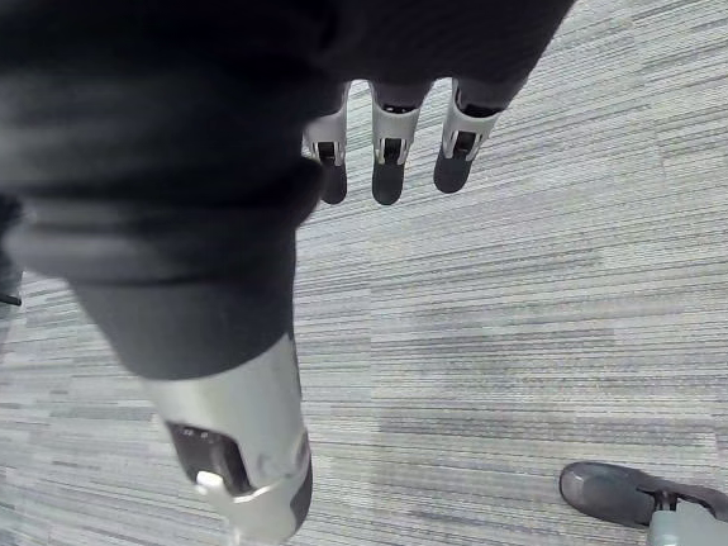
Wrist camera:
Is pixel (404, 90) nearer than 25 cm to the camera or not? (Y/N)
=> Y.
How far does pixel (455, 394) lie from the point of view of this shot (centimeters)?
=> The depth is 58.4 cm.
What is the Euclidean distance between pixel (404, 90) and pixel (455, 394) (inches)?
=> roughly 21.4 in
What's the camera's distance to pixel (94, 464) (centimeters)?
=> Looks like 88.1 cm.
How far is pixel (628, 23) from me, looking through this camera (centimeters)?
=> Around 62.7 cm.
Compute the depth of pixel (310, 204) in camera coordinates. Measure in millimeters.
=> Depth: 68 mm.
